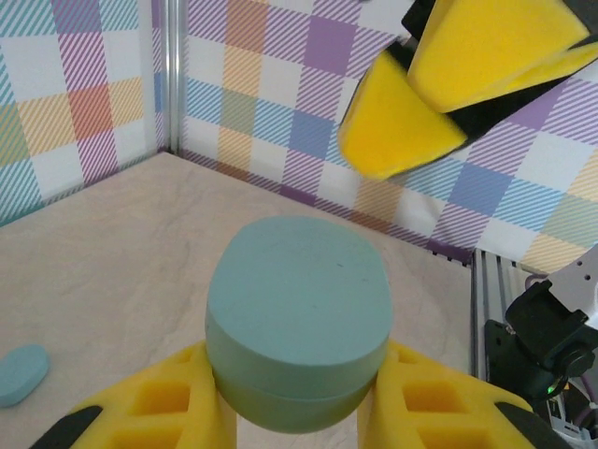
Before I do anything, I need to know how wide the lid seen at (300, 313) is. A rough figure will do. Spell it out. Thirty-six millimetres
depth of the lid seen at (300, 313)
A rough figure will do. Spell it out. Sixty-nine millimetres
